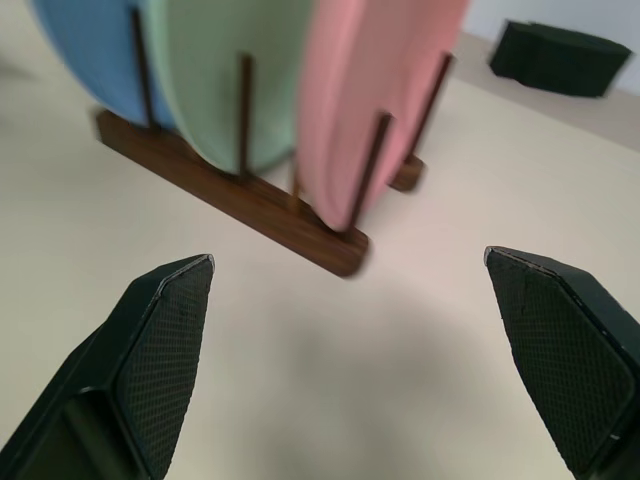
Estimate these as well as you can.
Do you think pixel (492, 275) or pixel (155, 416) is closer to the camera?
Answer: pixel (155, 416)
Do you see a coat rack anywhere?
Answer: No
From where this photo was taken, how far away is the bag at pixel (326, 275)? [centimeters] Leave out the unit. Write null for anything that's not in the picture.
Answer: null
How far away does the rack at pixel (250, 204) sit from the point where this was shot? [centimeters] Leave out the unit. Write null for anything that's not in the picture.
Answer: 24.0
